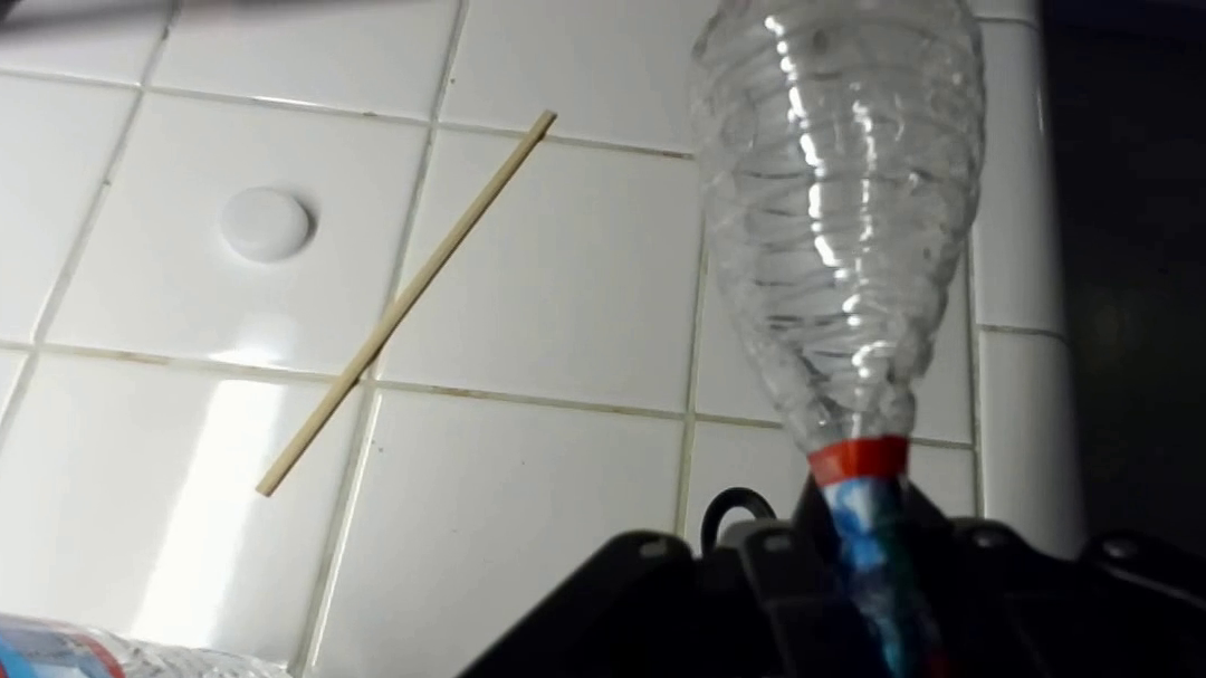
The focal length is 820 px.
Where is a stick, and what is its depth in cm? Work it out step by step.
Position in the image: (402, 303)
Endpoints: (260, 494), (549, 112)
Apparent size = √((549 - 260)² + (494 - 112)²) = 479 px
Actual size ≈ 18.6 cm
Depth = focal length × actual size / apparent size = 820 × 18.6 / 479 = 31.8 cm
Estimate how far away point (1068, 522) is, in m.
0.292
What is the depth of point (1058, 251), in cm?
33.7
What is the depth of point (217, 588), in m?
0.265
